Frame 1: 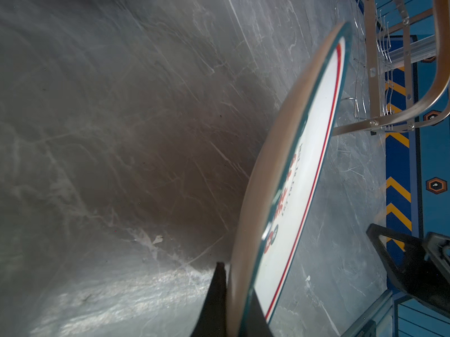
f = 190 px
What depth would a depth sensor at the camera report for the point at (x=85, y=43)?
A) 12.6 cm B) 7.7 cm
A
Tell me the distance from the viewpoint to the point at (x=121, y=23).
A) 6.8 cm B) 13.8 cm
B
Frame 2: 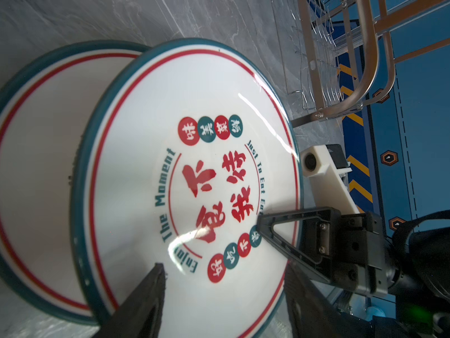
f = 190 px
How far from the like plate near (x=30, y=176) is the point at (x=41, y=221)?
2.5 cm
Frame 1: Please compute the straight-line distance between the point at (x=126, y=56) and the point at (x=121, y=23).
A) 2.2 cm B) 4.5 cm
A
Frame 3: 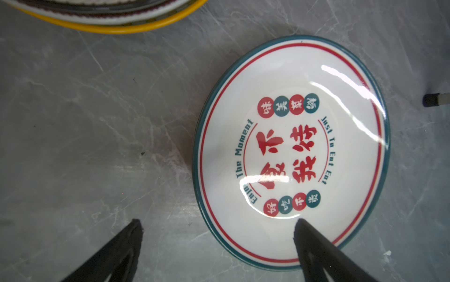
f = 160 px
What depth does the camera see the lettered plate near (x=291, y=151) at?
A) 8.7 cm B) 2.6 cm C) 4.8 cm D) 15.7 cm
D
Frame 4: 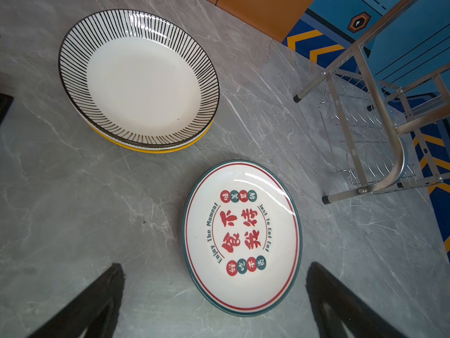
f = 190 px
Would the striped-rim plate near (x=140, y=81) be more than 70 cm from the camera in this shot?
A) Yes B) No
B
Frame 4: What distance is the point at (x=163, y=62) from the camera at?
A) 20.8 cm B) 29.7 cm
B
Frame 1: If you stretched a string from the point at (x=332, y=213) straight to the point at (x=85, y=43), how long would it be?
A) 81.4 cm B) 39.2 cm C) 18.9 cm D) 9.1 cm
B
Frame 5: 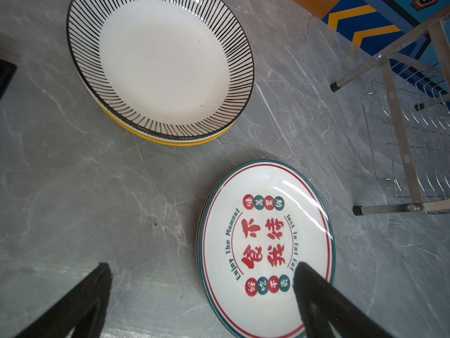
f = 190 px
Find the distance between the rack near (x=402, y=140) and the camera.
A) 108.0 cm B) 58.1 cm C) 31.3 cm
C
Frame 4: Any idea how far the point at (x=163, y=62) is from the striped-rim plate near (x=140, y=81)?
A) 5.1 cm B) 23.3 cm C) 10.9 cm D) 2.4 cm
A
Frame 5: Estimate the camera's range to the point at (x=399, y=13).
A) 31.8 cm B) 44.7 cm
B
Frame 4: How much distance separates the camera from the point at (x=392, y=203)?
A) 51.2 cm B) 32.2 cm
A
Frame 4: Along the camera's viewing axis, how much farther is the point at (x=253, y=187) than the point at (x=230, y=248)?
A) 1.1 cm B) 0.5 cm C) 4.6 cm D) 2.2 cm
C
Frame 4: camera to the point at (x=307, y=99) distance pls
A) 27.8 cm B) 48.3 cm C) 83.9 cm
B
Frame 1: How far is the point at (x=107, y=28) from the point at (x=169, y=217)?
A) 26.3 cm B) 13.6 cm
B
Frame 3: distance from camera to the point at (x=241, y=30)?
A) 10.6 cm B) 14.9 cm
B
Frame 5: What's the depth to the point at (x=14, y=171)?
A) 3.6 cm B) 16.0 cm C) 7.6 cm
B
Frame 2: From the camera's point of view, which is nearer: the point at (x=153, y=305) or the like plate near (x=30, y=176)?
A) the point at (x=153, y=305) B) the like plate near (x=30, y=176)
A
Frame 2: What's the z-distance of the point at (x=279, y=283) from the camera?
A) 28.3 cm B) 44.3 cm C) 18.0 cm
C
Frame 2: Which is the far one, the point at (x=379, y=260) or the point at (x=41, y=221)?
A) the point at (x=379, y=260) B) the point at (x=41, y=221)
A
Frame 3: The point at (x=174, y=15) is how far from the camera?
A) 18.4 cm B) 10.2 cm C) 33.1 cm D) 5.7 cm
B
